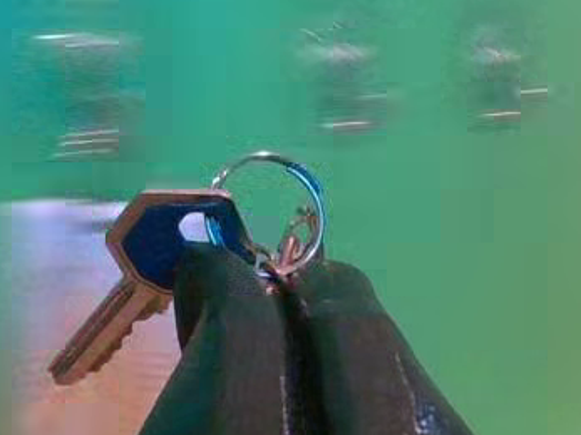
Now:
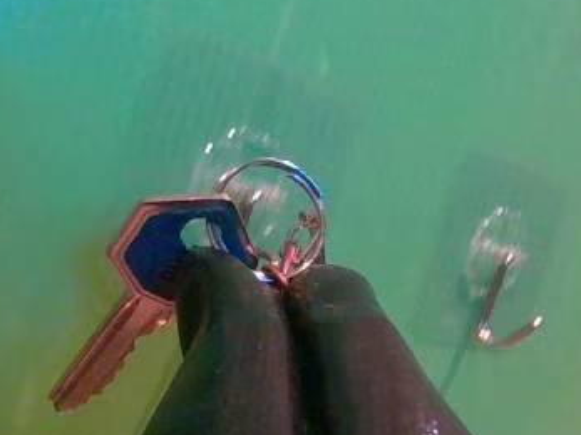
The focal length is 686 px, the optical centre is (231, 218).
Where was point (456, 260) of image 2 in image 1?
[468, 66]
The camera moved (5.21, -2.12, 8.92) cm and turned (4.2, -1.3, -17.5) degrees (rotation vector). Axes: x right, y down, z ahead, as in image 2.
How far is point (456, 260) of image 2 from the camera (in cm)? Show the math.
Same point in image 1: (468, 66)
Lens distortion: small
Corrected for the turn = (468, 66) rotated by (-4.2, 1.3, 17.5) degrees = (510, 196)
Shift in y = 196 - 260 = -64 px
Pixels from centre = 196 - 218 = -22 px
Depth = (focal length * move down - pixels from centre * move ahead) / shift = (686 * (-2.12) - (-22) * 8.92) / (-64) = (-1454.32 - (-196.24)) / (-64) = -1258.08 / (-64) = 19.7 cm
